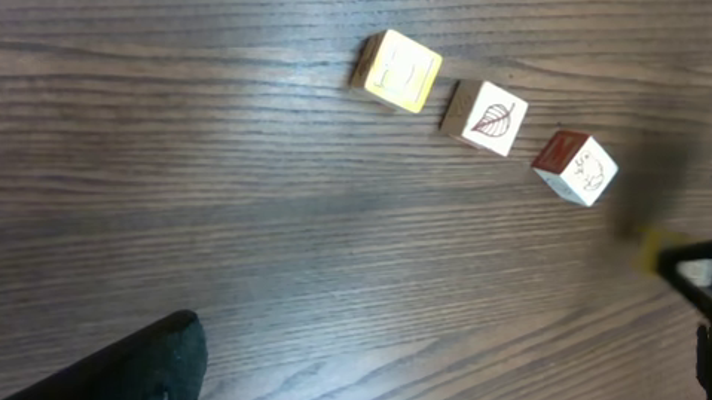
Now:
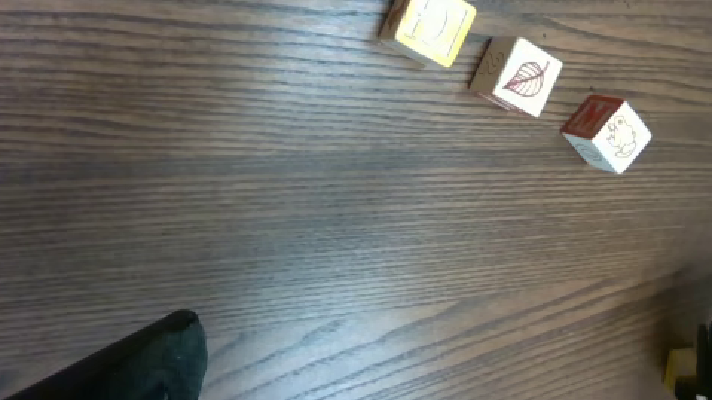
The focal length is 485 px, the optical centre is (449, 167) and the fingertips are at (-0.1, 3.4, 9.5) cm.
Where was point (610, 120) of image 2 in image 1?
[577, 155]
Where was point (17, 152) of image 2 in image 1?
out of view
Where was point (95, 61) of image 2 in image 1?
[71, 120]
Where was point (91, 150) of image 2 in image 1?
[66, 207]
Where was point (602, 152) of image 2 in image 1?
[571, 186]
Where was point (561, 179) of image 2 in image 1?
[534, 212]
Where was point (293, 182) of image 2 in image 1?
[270, 228]
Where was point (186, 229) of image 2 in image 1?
[164, 280]
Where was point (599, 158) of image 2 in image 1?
[569, 191]
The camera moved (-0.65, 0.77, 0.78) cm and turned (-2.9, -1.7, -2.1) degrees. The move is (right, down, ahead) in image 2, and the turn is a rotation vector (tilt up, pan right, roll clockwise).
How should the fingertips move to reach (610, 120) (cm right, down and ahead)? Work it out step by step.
Same point in image 1: (577, 155)
Lens distortion: small
With the camera's turn undone = (577, 155) rotated by (2.9, 1.7, 2.1) degrees = (594, 135)
Disparity in x = 594 - 610 = -16 px
Pixels from centre = 594 - 449 = 145 px
Depth = (focal length * move right - pixels from centre * move ahead) / disparity = (485 * (-0.65) - 145 * 0.78) / (-16) = (-315.25 - 113.1) / (-16) = -428.35 / (-16) = 26.8 cm
Right of the camera = (x - centre x) * depth / focal length = (610 - 449) * 26.8 / 485 = 8.9 cm
Down from the camera = (y - centre y) * depth / focal length = (120 - 167) * 26.8 / 485 = -2.6 cm
From the fingertips = (right, down, depth) - fingertips = (8.9, -2.6, 26.8) - (-0.1, 3.4, 9.5) = (9.0, -6.0, 17.3) cm
Would closing now pinch that exact spot? no
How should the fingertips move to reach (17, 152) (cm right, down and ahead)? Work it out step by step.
Same point in image 1: out of view, so can't triangulate
Depth: about 19.2 cm
Right of the camera: about -17.4 cm
Down from the camera: about -0.6 cm
From the fingertips = (right, down, depth) - fingertips = (-17.4, -0.6, 19.2) - (-0.1, 3.4, 9.5) = (-17.3, -4.0, 9.7) cm
Would closing now pinch that exact spot? no
